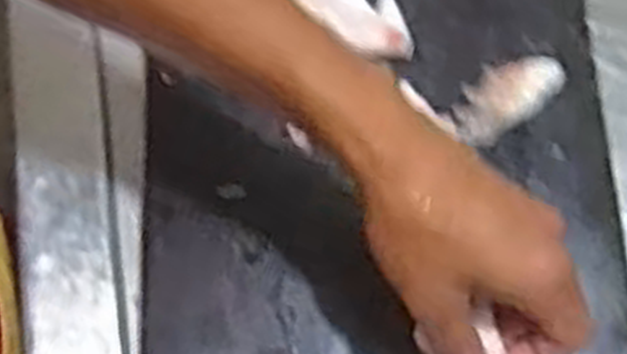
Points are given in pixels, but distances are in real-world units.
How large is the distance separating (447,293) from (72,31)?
0.272 metres

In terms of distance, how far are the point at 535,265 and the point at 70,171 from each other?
0.879 ft

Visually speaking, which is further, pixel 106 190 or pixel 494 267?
pixel 106 190

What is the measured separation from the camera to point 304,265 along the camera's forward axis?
601 millimetres

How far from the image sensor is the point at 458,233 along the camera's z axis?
475mm

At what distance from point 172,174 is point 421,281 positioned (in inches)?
7.12

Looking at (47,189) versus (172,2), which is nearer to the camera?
(172,2)

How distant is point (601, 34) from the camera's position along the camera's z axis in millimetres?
684

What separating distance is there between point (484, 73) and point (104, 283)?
23.8 centimetres

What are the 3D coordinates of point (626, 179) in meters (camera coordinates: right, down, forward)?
(0.178, 0.001, 0.661)

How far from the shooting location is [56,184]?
62.2 cm

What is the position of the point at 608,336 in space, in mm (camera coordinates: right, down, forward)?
(155, 84, 616)

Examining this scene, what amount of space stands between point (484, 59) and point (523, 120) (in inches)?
1.69

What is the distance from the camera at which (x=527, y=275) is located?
483 mm

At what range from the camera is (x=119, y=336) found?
612 millimetres

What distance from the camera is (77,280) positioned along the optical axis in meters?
0.613

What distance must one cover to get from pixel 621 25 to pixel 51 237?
35.3cm

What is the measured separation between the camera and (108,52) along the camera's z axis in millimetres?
638

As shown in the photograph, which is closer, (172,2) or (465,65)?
(172,2)

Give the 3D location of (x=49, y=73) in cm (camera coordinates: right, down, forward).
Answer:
(-14.7, -5.7, 63.9)

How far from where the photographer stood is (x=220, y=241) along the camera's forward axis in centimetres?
61.0
